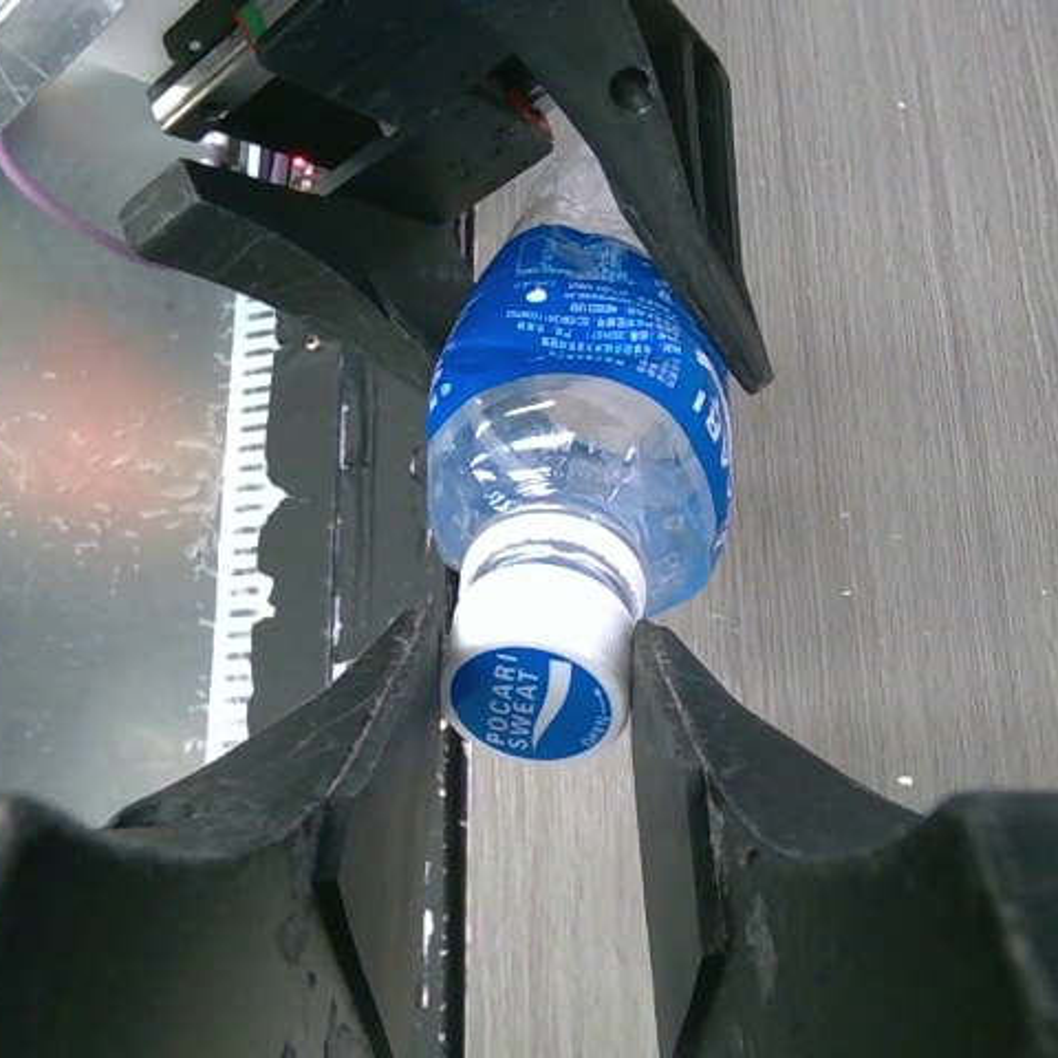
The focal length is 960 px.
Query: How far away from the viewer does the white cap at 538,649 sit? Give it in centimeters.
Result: 13.2
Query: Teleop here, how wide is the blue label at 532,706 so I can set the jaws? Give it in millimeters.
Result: 23
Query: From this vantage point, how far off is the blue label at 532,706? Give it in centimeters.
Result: 13.6
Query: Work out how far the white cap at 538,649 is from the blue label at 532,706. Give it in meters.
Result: 0.010
